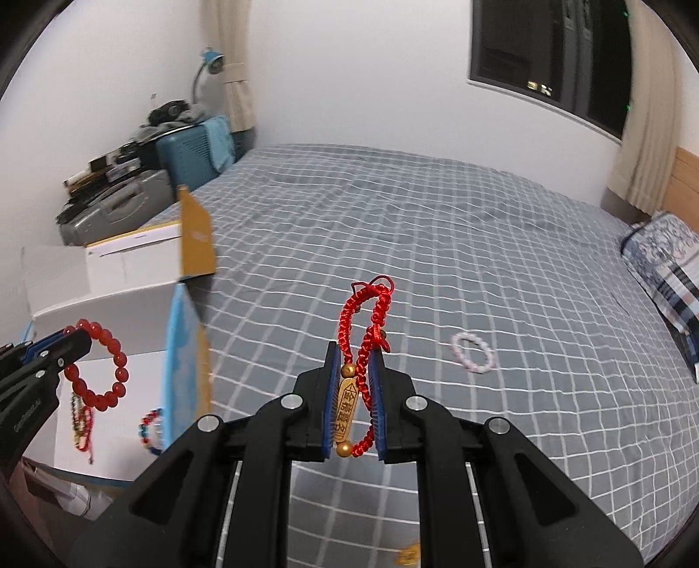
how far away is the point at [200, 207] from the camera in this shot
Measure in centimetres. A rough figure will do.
39 centimetres or so.

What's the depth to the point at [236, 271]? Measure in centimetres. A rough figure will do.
50 centimetres from the camera.

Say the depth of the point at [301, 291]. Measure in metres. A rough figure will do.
0.46 metres from the camera.

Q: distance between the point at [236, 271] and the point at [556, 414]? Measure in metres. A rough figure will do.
My estimate is 0.61 metres.

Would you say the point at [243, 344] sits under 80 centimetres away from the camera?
yes

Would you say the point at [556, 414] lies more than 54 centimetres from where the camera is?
no

